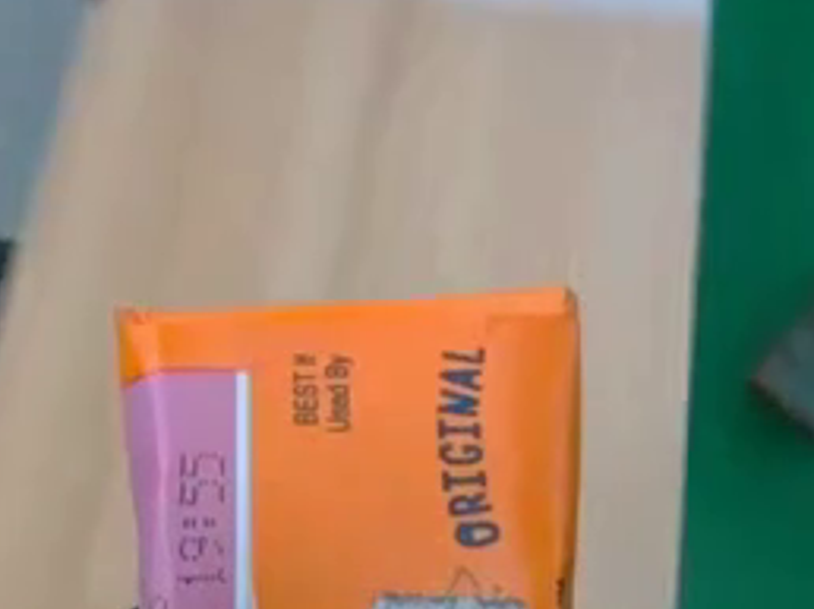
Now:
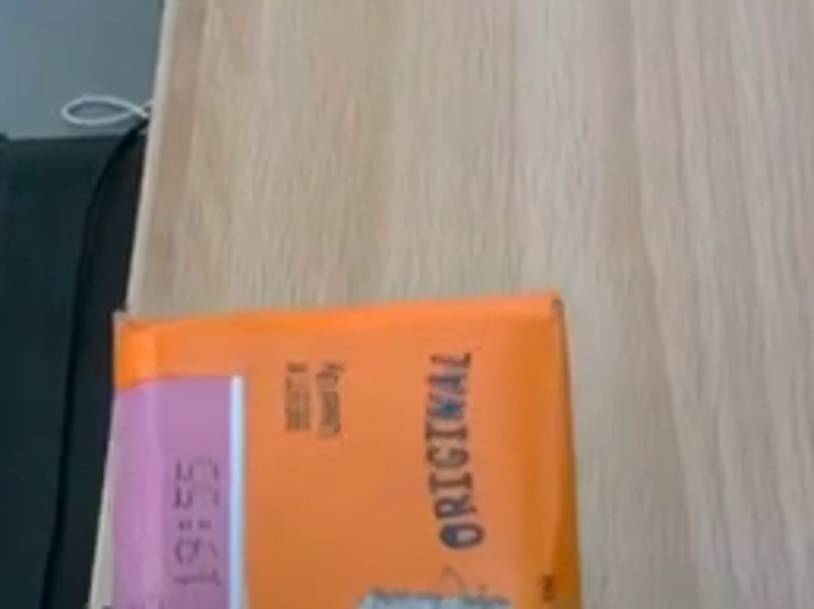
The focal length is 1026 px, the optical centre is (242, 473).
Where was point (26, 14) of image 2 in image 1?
[25, 102]
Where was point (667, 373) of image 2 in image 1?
hidden
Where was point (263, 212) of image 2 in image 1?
[33, 407]
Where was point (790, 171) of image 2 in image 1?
hidden
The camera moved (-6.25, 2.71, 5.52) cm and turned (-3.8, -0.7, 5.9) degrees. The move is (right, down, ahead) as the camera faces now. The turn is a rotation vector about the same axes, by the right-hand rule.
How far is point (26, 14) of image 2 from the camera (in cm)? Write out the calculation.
Match in image 1: (25, 102)
Lens distortion: small
Corrected for the turn = (25, 102) rotated by (3.8, 0.7, -5.9) degrees = (-9, 49)
Parallax in x = -9 - 26 = -35 px
Pixels from centre = -9 - 242 = -251 px
Depth = (focal length * move right - pixels from centre * move ahead) / parallax = (1026 * (-6.25) - (-251) * 5.52) / (-35) = (-6412.5 - (-1385.52)) / (-35) = -5026.98 / (-35) = 143.6 cm
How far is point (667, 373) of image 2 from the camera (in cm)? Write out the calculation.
Match in image 1: hidden, so can't triangulate
Depth by eye: about 21.2 cm
